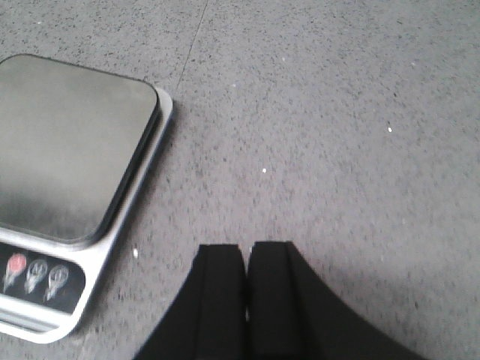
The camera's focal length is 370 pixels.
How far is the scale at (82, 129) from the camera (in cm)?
28.4
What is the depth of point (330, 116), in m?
0.338
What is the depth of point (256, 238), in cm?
28.2
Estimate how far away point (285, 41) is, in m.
0.379
